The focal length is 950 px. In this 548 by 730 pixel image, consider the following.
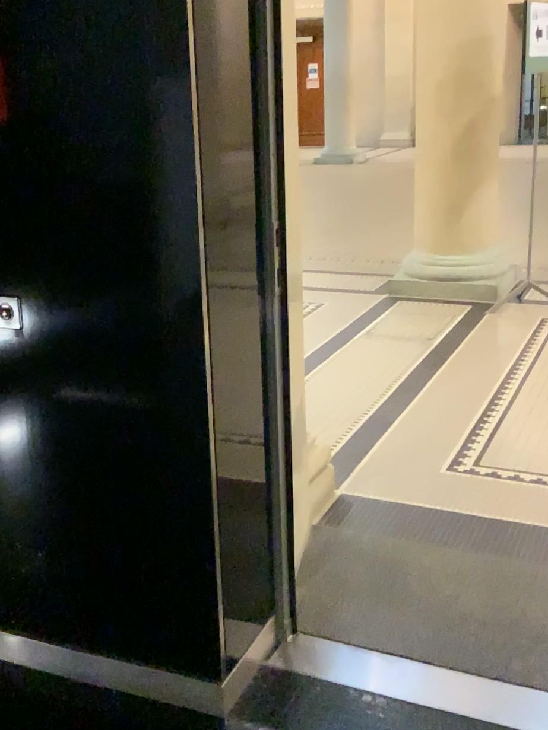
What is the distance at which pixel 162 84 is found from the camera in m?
1.88

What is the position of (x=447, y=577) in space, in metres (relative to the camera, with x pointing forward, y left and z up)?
(2.87, -0.52, -0.63)

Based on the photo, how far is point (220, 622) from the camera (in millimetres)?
2355

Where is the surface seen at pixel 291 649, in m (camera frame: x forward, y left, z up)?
(2.51, -0.05, -0.74)

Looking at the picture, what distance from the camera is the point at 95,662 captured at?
2406 mm

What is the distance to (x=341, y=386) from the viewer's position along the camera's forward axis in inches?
182

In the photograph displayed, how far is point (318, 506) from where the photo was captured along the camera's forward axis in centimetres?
333

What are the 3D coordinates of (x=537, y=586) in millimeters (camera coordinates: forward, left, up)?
(2805, -761, -642)

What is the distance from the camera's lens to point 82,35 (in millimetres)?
1913

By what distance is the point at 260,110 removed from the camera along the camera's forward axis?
2153mm

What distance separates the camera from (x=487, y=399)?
435 cm

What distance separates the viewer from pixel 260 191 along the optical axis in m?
2.22
